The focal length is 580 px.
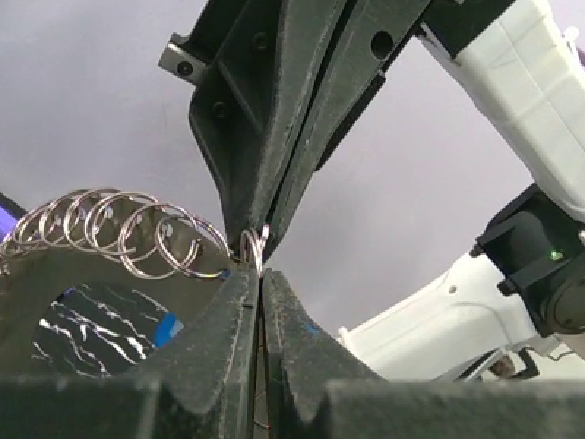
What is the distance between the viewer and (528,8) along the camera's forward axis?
297 mm

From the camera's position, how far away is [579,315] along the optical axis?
1.359ft

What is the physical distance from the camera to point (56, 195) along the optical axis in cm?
68.3

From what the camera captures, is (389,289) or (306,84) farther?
(389,289)

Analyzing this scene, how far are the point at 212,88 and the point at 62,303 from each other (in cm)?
45.5

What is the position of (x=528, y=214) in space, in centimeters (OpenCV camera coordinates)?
(17.8, -0.4, 44.0)

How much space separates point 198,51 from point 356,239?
0.52 m

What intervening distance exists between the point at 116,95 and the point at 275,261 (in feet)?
0.91

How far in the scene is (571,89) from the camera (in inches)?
13.28

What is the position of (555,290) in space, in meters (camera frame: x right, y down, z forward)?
(0.179, 0.048, 0.398)

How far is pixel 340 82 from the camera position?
0.18m

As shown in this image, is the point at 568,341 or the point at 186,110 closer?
the point at 186,110

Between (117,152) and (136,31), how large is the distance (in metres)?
0.14

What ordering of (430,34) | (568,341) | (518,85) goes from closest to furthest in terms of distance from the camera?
(430,34)
(518,85)
(568,341)

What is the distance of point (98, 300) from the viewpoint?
63.6cm

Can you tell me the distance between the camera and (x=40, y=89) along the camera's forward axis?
0.64 meters

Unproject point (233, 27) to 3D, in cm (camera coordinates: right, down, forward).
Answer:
(-2.1, -6.7, 19.8)

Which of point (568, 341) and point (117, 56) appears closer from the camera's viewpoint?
point (117, 56)

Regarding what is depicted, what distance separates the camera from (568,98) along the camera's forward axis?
34.0cm

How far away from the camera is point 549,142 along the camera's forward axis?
1.165 ft

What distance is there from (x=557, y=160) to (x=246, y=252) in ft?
0.90

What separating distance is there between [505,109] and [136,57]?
430 mm

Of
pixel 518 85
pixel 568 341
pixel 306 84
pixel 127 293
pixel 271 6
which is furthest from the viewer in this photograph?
pixel 568 341
